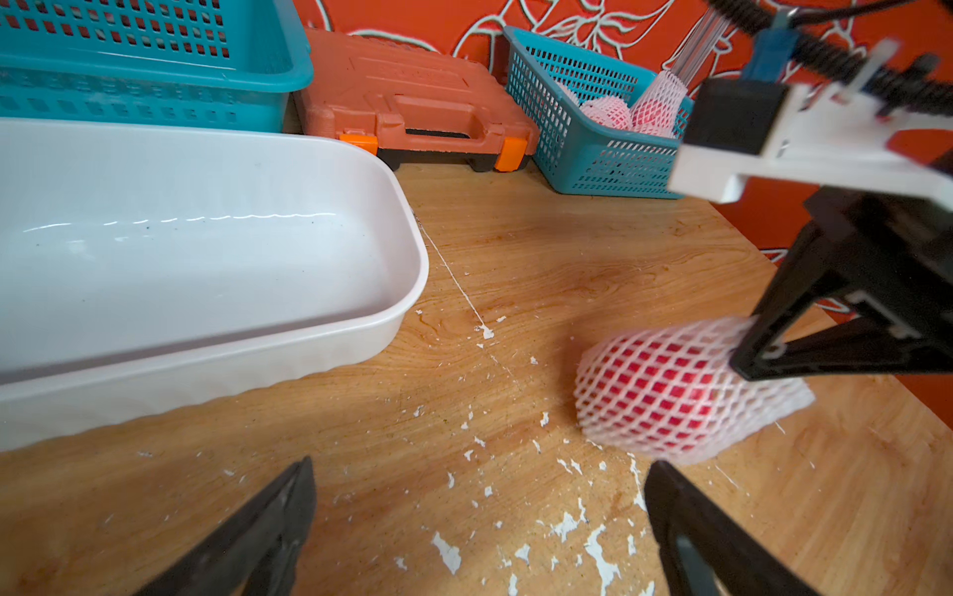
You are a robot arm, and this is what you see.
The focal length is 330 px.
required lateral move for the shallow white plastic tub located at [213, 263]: left
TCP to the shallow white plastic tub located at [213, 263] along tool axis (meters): 0.15
